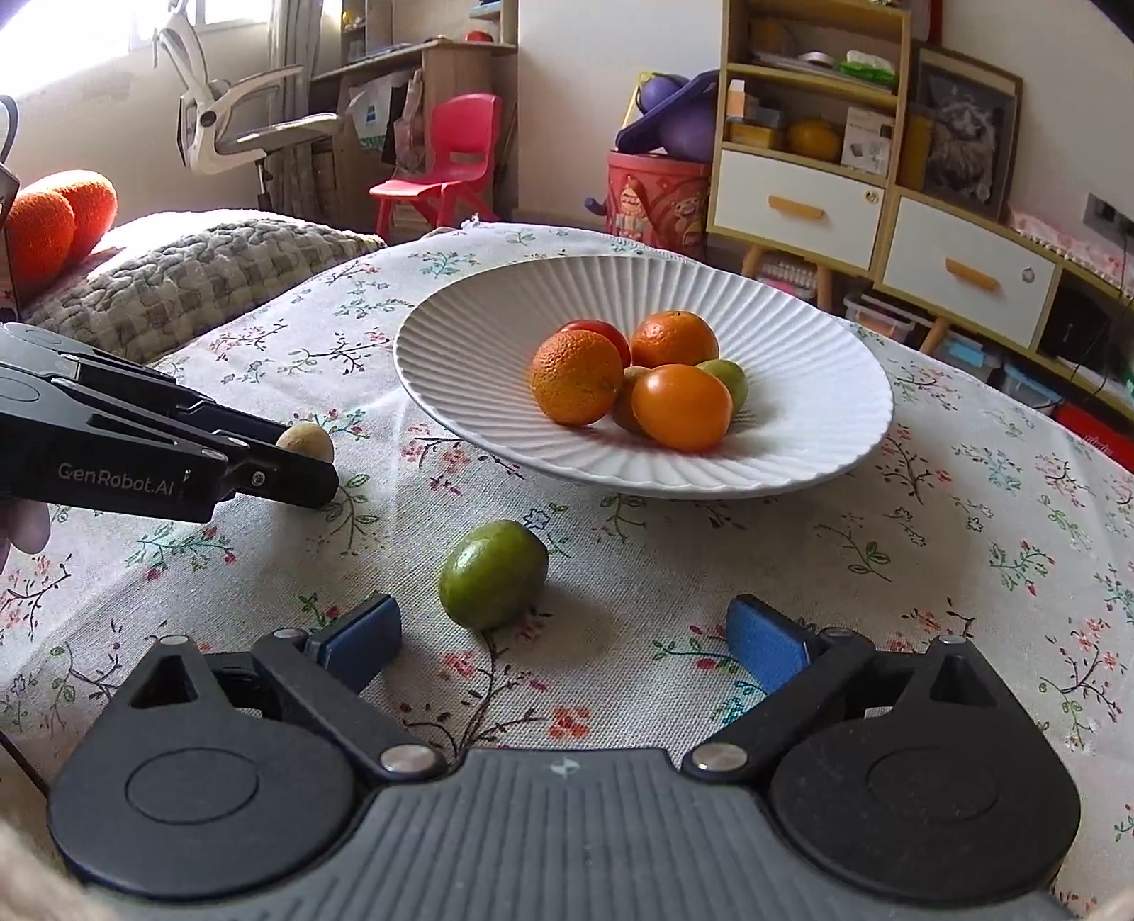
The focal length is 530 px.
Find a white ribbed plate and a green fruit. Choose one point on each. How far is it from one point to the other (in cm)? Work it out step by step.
White ribbed plate: at (816, 369), depth ≈ 22.0 cm
Green fruit: at (493, 574), depth ≈ 14.0 cm
Gap across the image ≈ 15.6 cm
Depth gap = 22.0 − 14.0 = 8.0 cm
Total distance = √(gap across the image² + depth gap²) = √(15.6² + 8.0²) = 17.5 cm
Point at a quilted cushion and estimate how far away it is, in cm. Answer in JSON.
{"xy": [192, 277], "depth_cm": 32.4}
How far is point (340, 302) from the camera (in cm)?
32.9
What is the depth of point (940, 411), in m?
0.26
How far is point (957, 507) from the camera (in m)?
0.19
